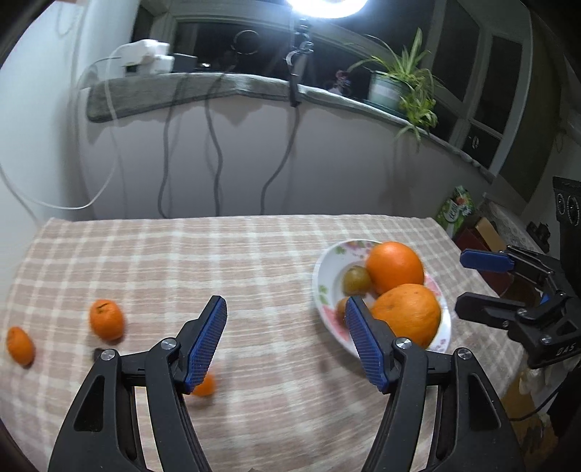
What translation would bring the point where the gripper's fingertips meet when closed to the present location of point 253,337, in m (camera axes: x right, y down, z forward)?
(-0.029, 0.052, 0.059)

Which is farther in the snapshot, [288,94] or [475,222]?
[475,222]

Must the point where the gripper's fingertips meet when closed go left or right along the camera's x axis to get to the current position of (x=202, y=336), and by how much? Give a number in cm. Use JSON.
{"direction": "left", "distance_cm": 3.3}

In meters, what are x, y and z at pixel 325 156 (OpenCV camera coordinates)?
(0.092, -0.199, 0.491)

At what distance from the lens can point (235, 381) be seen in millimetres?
153

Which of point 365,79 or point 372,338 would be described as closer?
point 372,338

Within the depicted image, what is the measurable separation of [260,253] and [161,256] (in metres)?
0.121

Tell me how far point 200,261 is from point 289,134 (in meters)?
0.330

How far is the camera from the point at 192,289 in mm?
210

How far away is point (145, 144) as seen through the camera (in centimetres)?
34.8

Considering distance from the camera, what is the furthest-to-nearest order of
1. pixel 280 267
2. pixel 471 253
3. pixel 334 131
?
pixel 334 131, pixel 280 267, pixel 471 253

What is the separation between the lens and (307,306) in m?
0.228

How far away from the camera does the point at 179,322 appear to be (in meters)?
0.179

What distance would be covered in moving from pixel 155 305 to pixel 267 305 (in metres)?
0.112

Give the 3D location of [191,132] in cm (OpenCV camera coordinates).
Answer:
(-18.3, -21.2, 36.9)

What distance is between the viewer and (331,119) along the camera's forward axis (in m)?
0.430

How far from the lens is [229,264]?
24.7 centimetres

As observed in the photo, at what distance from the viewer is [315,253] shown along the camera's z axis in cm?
29.4

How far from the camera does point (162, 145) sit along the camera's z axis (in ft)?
1.192

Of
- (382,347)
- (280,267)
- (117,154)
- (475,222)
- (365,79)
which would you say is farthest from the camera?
(365,79)

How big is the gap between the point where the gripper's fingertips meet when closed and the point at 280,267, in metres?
0.131

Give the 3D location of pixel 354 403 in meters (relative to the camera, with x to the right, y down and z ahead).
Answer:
(0.059, 0.141, 0.151)

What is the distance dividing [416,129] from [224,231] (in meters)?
0.439

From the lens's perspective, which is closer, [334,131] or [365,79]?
[334,131]

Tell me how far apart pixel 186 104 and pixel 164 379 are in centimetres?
42.9

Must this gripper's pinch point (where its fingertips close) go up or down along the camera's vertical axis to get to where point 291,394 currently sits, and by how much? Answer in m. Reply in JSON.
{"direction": "down", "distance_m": 0.091}
